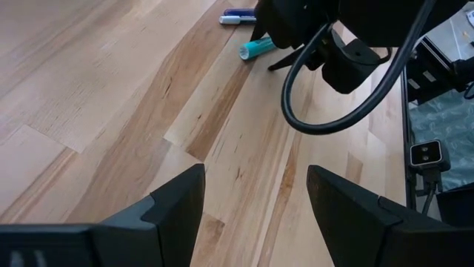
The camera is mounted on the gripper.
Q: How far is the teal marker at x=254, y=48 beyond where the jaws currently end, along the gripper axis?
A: 228 millimetres
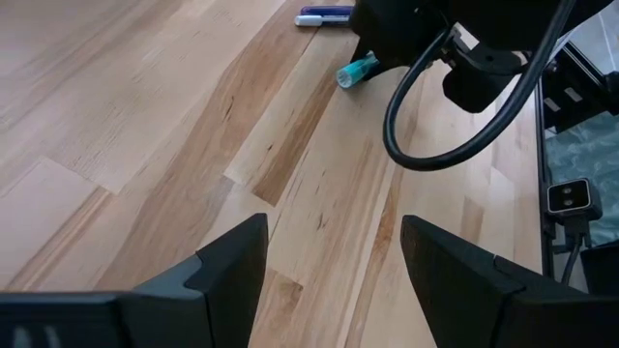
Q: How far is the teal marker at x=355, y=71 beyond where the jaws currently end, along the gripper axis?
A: 218 millimetres
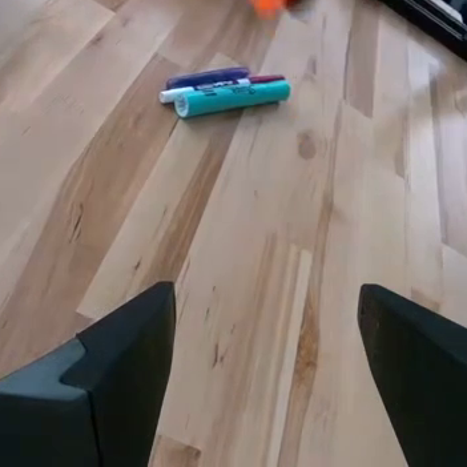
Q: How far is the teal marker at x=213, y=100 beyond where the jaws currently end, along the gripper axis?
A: 259 millimetres
